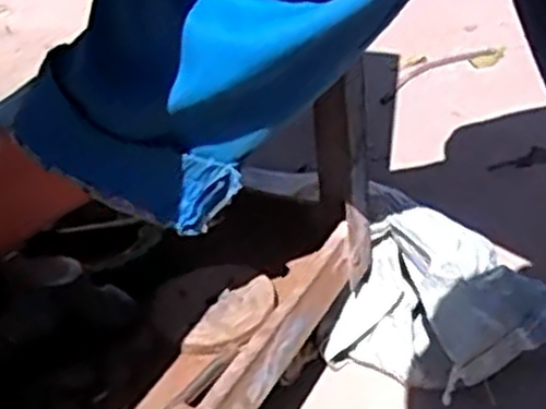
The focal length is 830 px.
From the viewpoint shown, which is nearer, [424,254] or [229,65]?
[229,65]

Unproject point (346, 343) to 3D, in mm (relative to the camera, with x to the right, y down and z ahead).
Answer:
(53, 99, 590)

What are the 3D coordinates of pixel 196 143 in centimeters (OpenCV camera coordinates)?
(-4.0, -3.1, 42.5)

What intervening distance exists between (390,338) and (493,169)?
28.7 centimetres

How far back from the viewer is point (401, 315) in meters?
0.60

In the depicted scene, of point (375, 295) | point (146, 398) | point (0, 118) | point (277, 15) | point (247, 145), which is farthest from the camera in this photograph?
point (0, 118)

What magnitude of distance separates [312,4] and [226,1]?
3.9 cm

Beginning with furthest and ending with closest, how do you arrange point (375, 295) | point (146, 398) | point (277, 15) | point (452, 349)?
point (375, 295), point (452, 349), point (146, 398), point (277, 15)

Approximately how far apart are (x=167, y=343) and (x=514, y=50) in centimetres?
66.7

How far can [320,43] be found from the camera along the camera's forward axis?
37.5cm

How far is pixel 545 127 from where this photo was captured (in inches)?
32.98

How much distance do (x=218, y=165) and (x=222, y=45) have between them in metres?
0.08

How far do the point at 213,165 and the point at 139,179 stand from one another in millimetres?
40

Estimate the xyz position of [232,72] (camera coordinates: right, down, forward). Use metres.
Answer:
(-0.019, -0.060, 0.375)

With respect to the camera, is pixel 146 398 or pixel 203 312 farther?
pixel 203 312

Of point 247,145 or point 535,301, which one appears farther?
point 535,301

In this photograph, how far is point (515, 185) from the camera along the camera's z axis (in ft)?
2.59

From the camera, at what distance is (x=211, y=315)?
21.05 inches

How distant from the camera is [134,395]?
19.33 inches

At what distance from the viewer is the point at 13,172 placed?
18.33 inches

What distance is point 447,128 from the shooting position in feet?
3.02

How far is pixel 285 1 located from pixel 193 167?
10.5 cm

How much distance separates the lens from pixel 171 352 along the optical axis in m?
0.52
